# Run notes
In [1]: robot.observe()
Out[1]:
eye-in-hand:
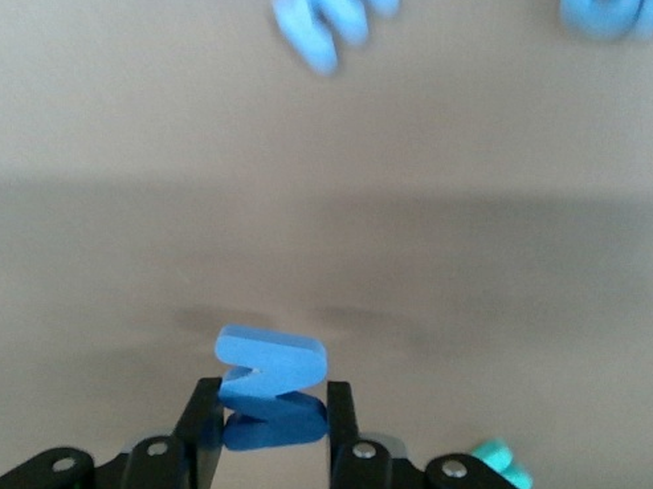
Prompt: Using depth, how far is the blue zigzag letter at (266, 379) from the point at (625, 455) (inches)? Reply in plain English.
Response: The segment joining the blue zigzag letter at (266, 379) and the point at (625, 455) has a length of 7.3 in.

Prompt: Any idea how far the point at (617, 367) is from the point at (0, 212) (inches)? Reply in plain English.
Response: Measured point to point, the point at (617, 367) and the point at (0, 212) are 9.9 in apart.

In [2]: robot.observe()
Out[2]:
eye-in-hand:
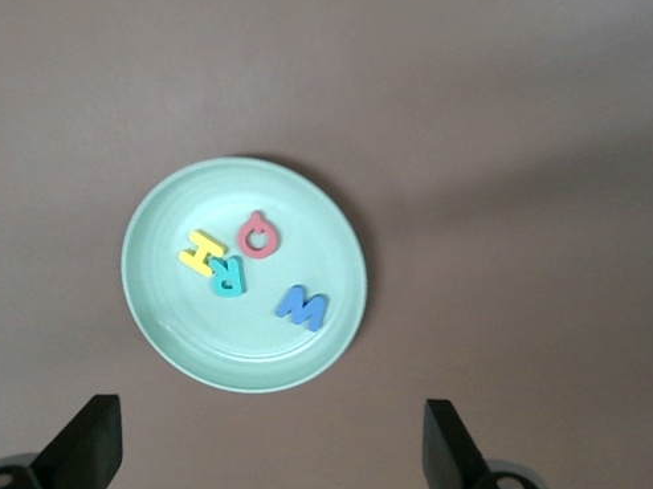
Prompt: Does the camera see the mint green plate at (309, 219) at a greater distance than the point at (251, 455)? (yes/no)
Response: No.

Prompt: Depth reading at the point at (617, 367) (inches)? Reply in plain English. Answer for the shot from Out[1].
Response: The photo places the point at (617, 367) at a depth of 8.7 in.

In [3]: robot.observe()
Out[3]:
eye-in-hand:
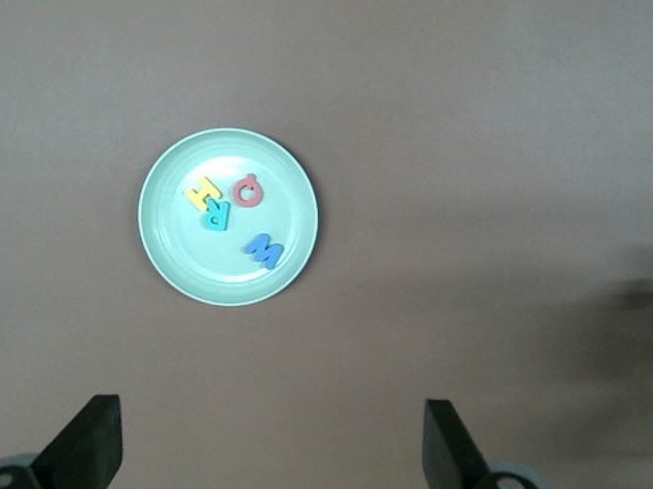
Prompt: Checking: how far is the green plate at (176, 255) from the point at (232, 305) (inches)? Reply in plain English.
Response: Between the green plate at (176, 255) and the point at (232, 305), the distance is 3.4 in.

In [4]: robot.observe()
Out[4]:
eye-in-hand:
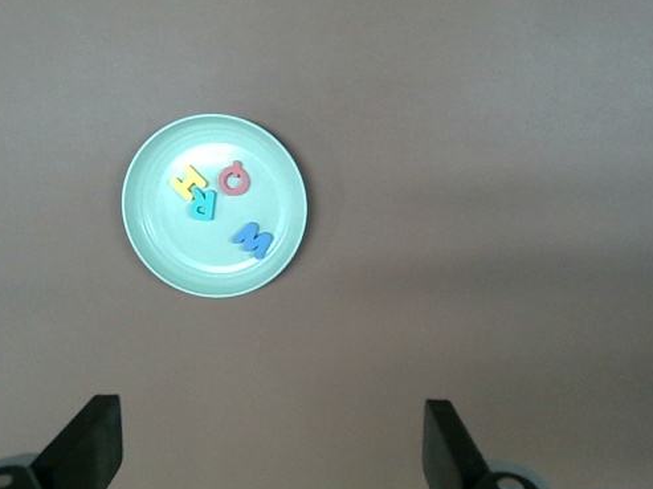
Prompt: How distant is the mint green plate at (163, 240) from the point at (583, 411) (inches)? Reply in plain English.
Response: Straight-line distance, the point at (583, 411) to the mint green plate at (163, 240): 21.6 in.

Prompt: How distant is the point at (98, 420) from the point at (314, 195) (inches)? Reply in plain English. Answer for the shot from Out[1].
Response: The distance separating the point at (314, 195) and the point at (98, 420) is roughly 4.9 in.

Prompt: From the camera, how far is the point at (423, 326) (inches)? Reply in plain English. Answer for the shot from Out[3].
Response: The camera sees the point at (423, 326) at a depth of 24.7 in.

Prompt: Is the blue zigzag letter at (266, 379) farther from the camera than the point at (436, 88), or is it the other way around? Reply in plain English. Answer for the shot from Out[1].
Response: Measured from the camera, the farther of the blue zigzag letter at (266, 379) and the point at (436, 88) is the point at (436, 88).

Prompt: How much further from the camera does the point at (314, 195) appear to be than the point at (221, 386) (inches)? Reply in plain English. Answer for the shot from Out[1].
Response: The camera's distance to the point at (314, 195) is greater than its distance to the point at (221, 386) by 1.7 in.

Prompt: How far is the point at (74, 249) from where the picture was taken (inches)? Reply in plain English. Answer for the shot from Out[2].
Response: From the lens, the point at (74, 249) is about 17.6 in away.

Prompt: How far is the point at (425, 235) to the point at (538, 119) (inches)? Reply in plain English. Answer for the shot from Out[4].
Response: A string stretched from the point at (425, 235) to the point at (538, 119) would measure 7.0 in.

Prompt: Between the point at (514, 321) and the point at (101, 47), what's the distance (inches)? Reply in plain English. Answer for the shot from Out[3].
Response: The direct distance between the point at (514, 321) and the point at (101, 47) works out to 22.8 in.

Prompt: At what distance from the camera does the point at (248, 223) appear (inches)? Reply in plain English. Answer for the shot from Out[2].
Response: The range from the camera to the point at (248, 223) is 16.3 in.

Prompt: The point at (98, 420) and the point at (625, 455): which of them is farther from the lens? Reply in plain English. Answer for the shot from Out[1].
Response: Ranking the point at (98, 420) and the point at (625, 455) by depth, the farther comes out as the point at (625, 455).

